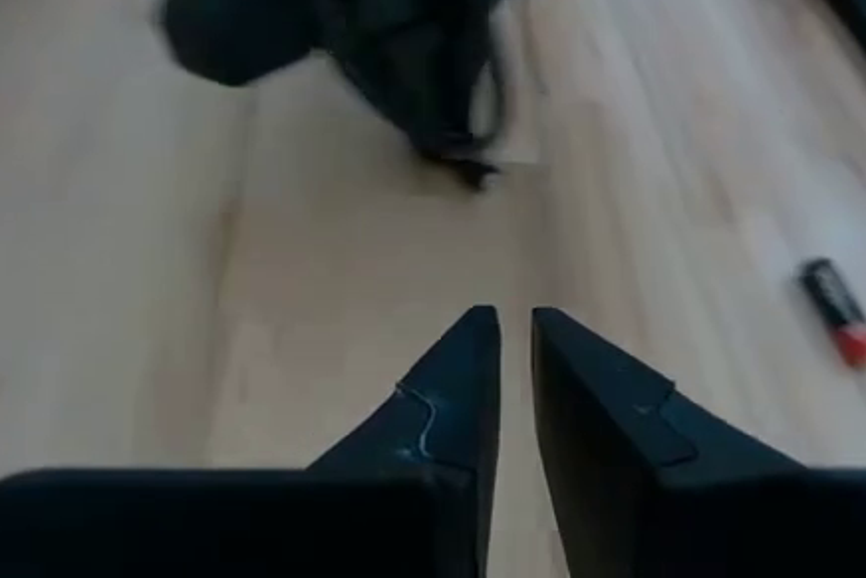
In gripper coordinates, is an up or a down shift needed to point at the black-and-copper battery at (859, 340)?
Down.
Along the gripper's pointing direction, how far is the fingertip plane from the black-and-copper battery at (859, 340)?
~13.6cm.
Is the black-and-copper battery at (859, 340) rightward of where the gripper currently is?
Yes.
